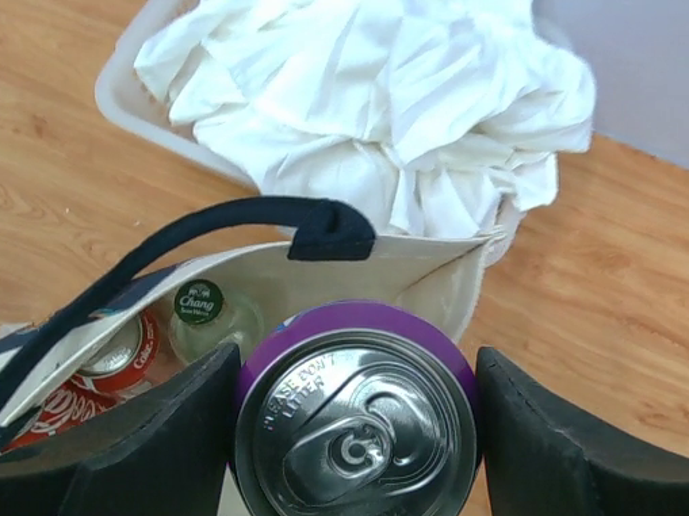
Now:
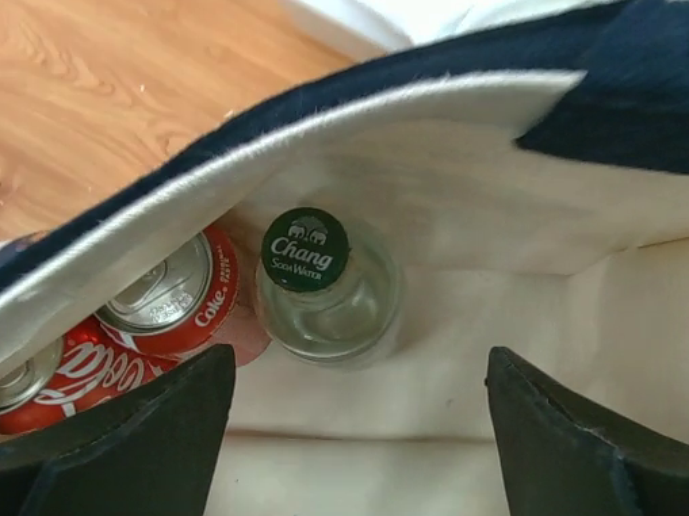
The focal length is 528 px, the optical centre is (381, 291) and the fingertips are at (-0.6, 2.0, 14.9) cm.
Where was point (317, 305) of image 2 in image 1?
[211, 337]
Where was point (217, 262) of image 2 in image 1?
[145, 326]
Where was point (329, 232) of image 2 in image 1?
[210, 290]
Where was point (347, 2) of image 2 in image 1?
[213, 154]
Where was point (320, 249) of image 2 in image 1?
[206, 300]
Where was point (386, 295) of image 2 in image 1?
[253, 328]
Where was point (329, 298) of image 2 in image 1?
[215, 331]
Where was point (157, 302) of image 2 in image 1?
[108, 356]
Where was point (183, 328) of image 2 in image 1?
[126, 371]
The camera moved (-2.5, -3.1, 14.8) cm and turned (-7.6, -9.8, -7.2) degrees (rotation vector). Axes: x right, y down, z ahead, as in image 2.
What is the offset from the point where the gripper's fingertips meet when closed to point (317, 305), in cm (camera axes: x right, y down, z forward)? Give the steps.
In image 1: (211, 337)
Lens distortion: small
Without the rotation = (211, 337) rotated by (7.6, 9.8, 7.2) degrees = (306, 251)
Shift in y = 251 - 305 = -54 px
Pixels from centre = 251 - 291 = -40 px
Depth = (focal length * move down - pixels from centre * move ahead) / shift = (528 * (-3.1) - (-40) * 14.8) / (-54) = (-1636.8 - (-592)) / (-54) = -1044.8 / (-54) = 19.3 cm
Right of the camera = (x - centre x) * depth / focal length = (317 - 381) * 19.3 / 528 = -2.3 cm
Down from the camera = (y - centre y) * depth / focal length = (305 - 291) * 19.3 / 528 = 0.5 cm
Offset = (right, down, depth) - fingertips = (-2.3, 0.5, 19.3) - (-0.6, 2.0, 14.9) = (-1.7, -1.5, 4.4) cm
Would closing now pinch that exact spot? no
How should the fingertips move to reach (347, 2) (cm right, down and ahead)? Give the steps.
In image 1: (213, 154)
Lens distortion: small
Without the rotation = (213, 154) rotated by (7.6, 9.8, 7.2) degrees = (326, 68)
Shift in y = 68 - 2 = 66 px
Pixels from centre = 68 - 291 = -223 px
Depth = (focal length * move down - pixels from centre * move ahead) / shift = (528 * (-3.1) - (-223) * 14.8) / 66 = (-1636.8 - (-3300.4)) / 66 = 1663.6 / 66 = 25.2 cm
Right of the camera = (x - centre x) * depth / focal length = (347 - 381) * 25.2 / 528 = -1.6 cm
Down from the camera = (y - centre y) * depth / focal length = (2 - 291) * 25.2 / 528 = -13.8 cm
Offset = (right, down, depth) - fingertips = (-1.6, -13.8, 25.2) - (-0.6, 2.0, 14.9) = (-1.0, -15.8, 10.3) cm
Would closing now pinch that exact spot? no
